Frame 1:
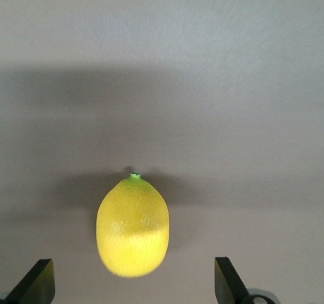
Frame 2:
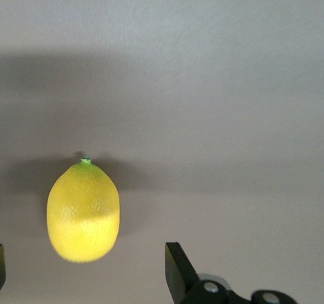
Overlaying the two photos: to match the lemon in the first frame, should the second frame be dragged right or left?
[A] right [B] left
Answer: A
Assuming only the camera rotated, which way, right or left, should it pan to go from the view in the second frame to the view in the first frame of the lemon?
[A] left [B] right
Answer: A
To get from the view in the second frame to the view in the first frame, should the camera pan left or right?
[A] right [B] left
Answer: B
